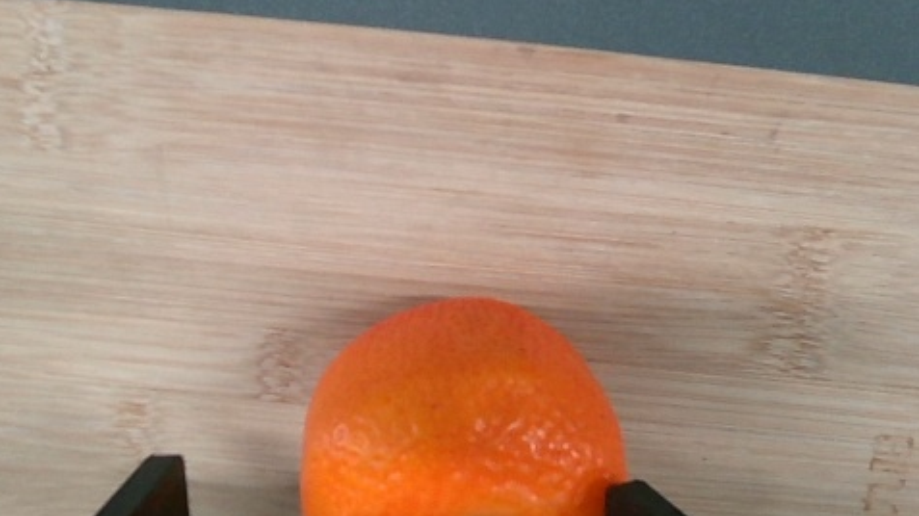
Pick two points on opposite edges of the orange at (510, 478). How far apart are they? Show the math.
Physical size ≈ 6.2 cm
Opposite edges: (301, 478), (625, 478)
Apparent size = 625 − 301 = 324 px
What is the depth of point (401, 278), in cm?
17.8
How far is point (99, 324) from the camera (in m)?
0.181
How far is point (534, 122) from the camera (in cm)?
17.2
